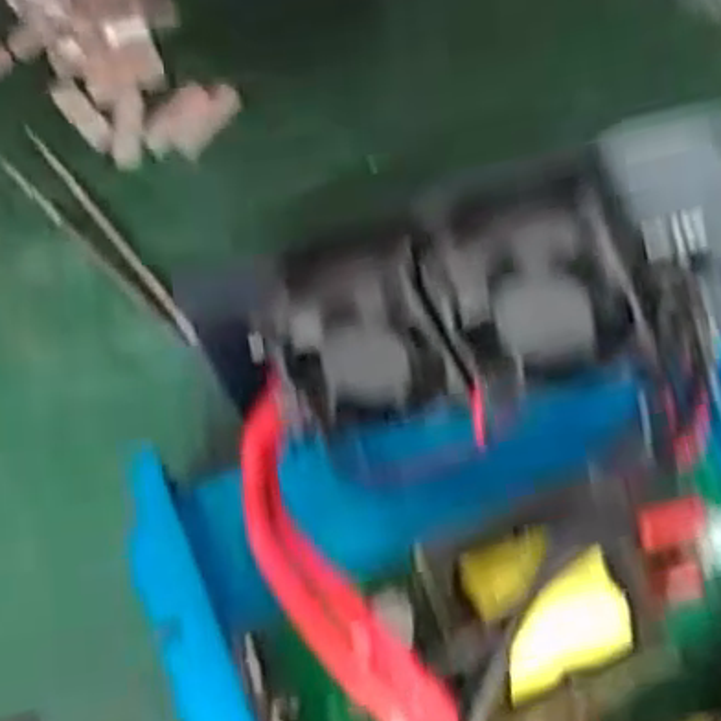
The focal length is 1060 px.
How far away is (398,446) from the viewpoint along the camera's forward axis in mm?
270

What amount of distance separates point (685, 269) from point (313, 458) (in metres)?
0.106

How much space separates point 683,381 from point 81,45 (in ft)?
0.711

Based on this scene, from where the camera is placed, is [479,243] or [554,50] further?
[554,50]

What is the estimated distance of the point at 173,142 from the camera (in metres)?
0.324

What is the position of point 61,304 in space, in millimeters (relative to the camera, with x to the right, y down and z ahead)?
(-87, -17, 313)

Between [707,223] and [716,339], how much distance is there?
2.8cm

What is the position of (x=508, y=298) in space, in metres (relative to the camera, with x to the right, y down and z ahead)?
(0.031, -0.013, 0.217)

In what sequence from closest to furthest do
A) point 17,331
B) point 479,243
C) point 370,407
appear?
point 479,243, point 370,407, point 17,331

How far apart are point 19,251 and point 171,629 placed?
12.4cm

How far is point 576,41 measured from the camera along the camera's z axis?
1.067 feet

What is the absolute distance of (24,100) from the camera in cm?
33.1

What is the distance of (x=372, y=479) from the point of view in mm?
274

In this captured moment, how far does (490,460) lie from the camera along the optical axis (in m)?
0.267

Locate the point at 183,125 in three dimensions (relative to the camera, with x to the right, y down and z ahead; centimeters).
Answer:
(-5.4, -7.3, 32.5)

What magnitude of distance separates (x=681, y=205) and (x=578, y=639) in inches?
3.69

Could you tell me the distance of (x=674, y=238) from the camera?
0.726ft

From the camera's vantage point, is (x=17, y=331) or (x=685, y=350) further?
(x=17, y=331)

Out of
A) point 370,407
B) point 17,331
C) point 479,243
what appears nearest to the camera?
point 479,243

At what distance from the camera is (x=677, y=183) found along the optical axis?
214 millimetres

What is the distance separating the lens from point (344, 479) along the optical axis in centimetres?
27.5

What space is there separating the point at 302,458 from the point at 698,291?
108 millimetres
